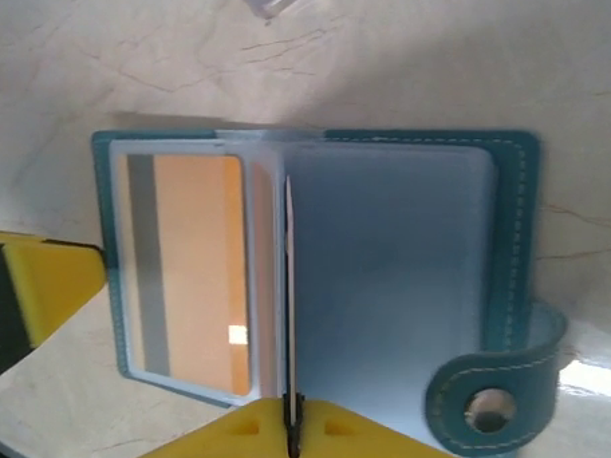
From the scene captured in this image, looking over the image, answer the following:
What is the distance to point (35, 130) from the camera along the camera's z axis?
0.245 meters

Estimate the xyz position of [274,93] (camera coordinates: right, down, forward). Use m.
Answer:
(-0.010, -0.043, 0.166)

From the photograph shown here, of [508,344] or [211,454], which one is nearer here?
[211,454]

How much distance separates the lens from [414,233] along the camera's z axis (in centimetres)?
14.3

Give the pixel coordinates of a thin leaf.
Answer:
[290,281]

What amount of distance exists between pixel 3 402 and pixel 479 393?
322 millimetres

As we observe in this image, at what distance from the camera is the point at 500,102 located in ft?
0.427

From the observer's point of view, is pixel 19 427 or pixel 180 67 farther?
pixel 19 427

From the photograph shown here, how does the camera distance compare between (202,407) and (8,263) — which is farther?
(202,407)

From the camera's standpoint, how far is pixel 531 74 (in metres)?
0.125

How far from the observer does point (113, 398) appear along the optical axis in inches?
9.94

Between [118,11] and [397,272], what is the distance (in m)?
0.145

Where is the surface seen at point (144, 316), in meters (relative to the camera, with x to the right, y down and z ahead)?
(-0.063, 0.034, 0.204)

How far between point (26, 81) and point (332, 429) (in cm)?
23.4

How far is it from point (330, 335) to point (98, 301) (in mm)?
132

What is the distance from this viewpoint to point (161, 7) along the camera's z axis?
0.186 meters

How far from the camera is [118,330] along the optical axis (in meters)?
0.214

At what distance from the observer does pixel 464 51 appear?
132 millimetres
